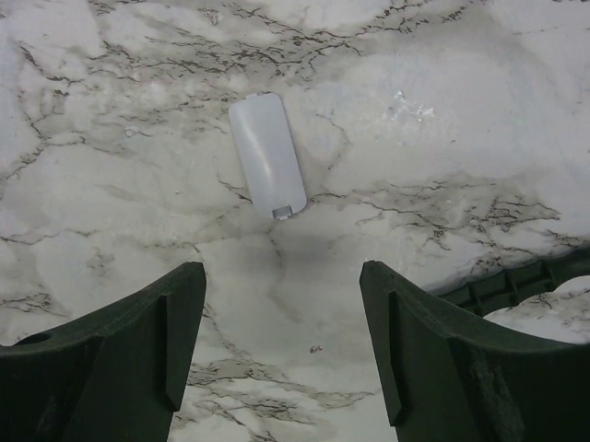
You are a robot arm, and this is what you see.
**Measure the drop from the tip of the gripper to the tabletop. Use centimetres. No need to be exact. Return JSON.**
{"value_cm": 5}

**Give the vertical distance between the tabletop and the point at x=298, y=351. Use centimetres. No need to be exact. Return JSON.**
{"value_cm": 0}

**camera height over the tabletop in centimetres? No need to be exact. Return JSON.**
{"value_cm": 19}

